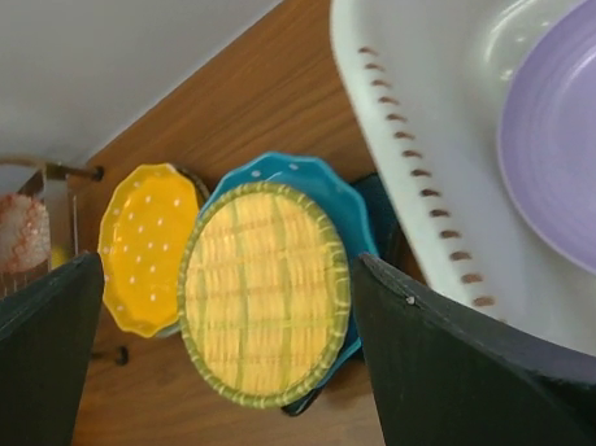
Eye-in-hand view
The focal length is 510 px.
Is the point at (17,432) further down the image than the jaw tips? yes
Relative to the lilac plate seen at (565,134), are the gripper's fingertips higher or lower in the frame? lower
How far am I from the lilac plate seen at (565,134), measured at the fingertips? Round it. 30cm
